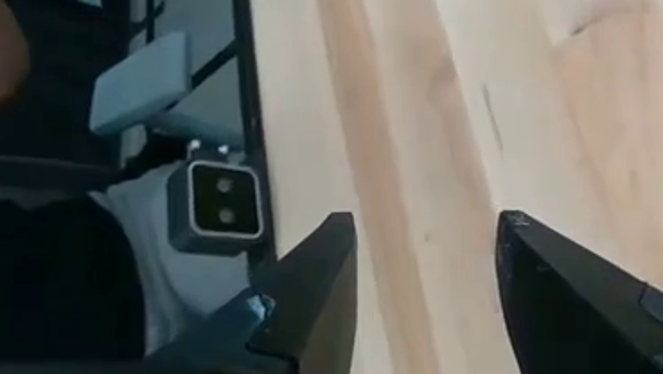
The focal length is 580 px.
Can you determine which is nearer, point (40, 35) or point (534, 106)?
point (534, 106)

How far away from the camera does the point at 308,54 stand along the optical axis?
0.35 m

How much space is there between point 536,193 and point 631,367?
0.17 m

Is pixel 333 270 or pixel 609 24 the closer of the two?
pixel 333 270

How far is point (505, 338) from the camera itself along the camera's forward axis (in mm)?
228

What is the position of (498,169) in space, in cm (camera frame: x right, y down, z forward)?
(7.1, -0.7, 24.1)

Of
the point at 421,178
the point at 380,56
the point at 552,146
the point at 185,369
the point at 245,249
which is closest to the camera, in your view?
the point at 185,369

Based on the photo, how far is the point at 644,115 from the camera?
199 mm

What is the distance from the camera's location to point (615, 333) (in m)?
0.06

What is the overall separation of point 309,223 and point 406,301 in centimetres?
8.0

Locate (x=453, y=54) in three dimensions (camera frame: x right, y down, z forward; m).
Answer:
(0.058, -0.062, 0.268)

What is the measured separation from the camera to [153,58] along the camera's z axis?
2.725ft

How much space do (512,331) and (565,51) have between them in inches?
6.45

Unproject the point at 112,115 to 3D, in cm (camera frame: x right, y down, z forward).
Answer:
(-32.3, -10.7, 89.3)

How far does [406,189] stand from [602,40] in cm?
10.9

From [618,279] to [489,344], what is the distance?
0.17 metres

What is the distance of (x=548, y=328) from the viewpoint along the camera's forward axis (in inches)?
3.21

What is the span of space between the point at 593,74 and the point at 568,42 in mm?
19

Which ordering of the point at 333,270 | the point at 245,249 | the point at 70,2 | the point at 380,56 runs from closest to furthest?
the point at 333,270, the point at 380,56, the point at 245,249, the point at 70,2

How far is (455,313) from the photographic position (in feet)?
0.81

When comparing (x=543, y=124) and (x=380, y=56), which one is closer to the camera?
(x=543, y=124)

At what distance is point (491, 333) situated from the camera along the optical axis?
0.765 ft

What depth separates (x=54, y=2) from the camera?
8.055 ft
